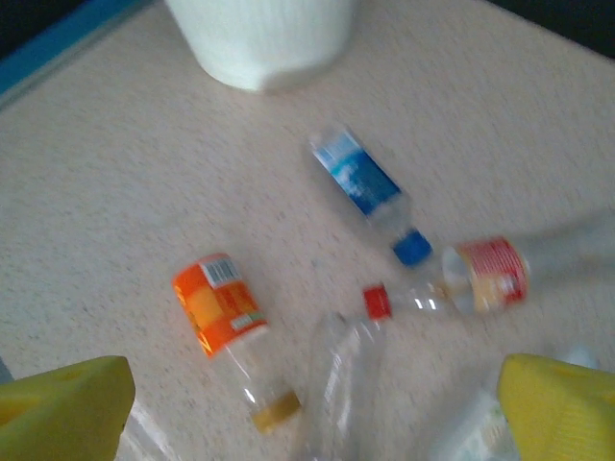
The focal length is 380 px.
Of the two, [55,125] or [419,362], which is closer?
[419,362]

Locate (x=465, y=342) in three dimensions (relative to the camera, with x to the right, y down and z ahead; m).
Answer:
(0.142, 0.098, 0.338)

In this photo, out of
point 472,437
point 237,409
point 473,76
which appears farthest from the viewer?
point 473,76

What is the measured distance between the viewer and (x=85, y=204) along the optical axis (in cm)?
42.8

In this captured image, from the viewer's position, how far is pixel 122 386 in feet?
0.29

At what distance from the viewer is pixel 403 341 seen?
1.125 feet

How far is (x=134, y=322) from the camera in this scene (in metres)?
0.37

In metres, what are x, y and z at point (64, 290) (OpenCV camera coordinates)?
(-0.255, 0.059, 0.389)

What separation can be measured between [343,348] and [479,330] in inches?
4.90

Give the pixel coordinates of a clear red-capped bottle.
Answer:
(357, 379)

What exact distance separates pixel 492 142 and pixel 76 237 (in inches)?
18.58

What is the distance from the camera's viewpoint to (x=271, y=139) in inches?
17.32

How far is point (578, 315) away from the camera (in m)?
0.34

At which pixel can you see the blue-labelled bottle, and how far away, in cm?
(357, 181), 34.8 cm

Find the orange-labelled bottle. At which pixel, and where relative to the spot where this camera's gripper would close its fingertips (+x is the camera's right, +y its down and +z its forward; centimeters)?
(216, 303), offset (-7.7, 2.2, 21.6)

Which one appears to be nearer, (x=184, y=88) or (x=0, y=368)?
(x=0, y=368)

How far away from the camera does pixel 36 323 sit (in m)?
0.38

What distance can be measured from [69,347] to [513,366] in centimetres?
40.5

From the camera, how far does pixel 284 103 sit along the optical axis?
0.46 m

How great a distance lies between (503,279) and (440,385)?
107mm
